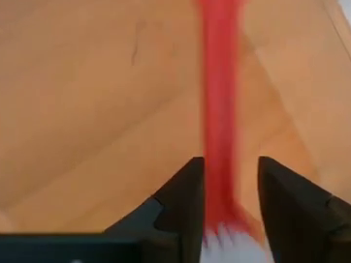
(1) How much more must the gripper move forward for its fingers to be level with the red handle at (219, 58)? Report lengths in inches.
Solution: About 3.8 inches
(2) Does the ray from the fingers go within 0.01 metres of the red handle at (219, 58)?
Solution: No
